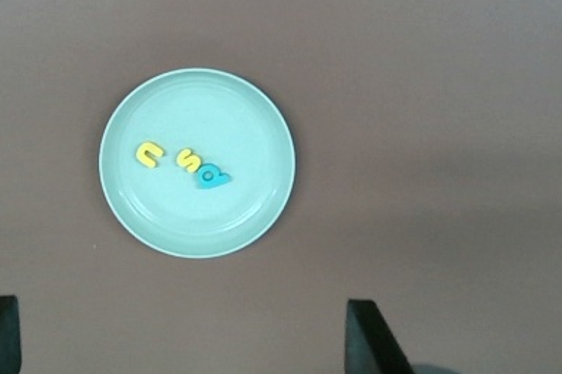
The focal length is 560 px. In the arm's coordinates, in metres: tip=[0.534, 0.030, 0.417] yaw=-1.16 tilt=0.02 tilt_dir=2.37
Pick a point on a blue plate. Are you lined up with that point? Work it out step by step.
Blue plate: pixel (212, 113)
Spot straight below the gripper: (216, 118)
Gap right in the image ≈ -0.003 m
Gap up in the image ≈ 0.005 m
Image right, in the arm's axes = (cos(yaw), sin(yaw)) = (cos(-1.16), sin(-1.16)) = (0.399, -0.917)
Image up, in the arm's axes = (-sin(yaw), cos(yaw)) = (0.917, 0.399)
Move = gap right × image right + gap up × image up = -0.003 × (0.399, -0.917) + 0.005 × (0.917, 0.399) = (0.003, 0.005) m
Target = tip + move = (0.534, 0.030) + (0.003, 0.005) = (0.537, 0.035) m
Distance to move = √(0.003² + 0.005²) = 0.006 m
Lined up (within 0.02 m)? 0.006 < 0.02, so yes
